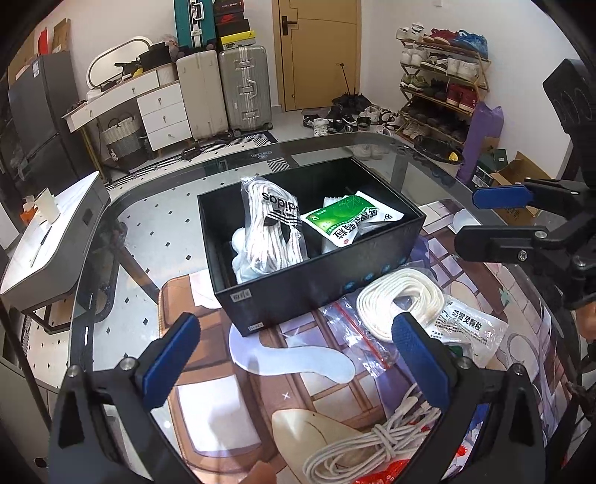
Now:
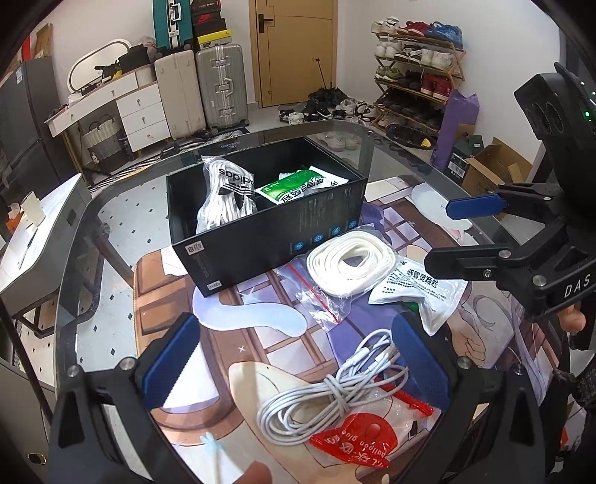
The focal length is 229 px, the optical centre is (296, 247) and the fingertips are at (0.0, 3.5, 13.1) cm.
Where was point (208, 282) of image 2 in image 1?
[250, 323]
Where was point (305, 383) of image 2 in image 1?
[353, 431]
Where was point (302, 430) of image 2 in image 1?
[347, 476]
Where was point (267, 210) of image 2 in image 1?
[324, 253]
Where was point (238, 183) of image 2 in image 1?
[283, 210]
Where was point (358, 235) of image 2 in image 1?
[409, 273]
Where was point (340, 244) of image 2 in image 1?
[391, 283]
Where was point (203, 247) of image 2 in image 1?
[250, 295]
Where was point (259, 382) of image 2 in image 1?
[304, 430]
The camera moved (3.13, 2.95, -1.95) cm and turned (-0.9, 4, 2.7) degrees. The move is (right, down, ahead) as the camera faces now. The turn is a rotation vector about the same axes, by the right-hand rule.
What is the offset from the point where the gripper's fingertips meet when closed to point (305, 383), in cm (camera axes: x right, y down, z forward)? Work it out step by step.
In image 1: (353, 431)
Lens distortion: too large to triangulate
Depth by eye ~ 15.1 cm
Right of the camera ~ 0.7 cm
Down from the camera ~ 10.2 cm
Offset = (right, down, depth) - fingertips = (0.7, 10.2, 15.1) - (0.0, 3.5, 13.1) = (0.7, 6.7, 2.0) cm
Between the fingers? no
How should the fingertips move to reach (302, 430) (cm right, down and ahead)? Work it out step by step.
In image 1: (347, 476)
Lens distortion: too large to triangulate
Depth by eye ~ 12.5 cm
Right of the camera ~ 0.4 cm
Down from the camera ~ 13.1 cm
Offset = (right, down, depth) - fingertips = (0.4, 13.1, 12.5) - (0.0, 3.5, 13.1) = (0.4, 9.6, -0.6) cm
Between the fingers? no
